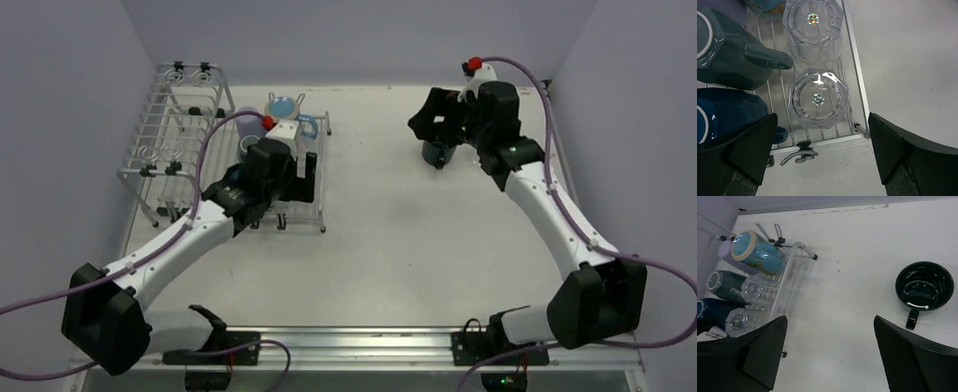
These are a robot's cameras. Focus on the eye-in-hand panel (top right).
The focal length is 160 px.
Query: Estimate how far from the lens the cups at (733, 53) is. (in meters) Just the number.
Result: 0.157
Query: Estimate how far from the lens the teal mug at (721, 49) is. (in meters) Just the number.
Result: 0.145
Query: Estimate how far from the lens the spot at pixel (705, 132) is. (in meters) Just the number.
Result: 0.136
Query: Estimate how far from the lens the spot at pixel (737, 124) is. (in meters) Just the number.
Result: 0.160
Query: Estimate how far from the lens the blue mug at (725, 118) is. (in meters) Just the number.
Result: 0.149
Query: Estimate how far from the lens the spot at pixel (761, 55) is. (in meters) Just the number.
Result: 0.180
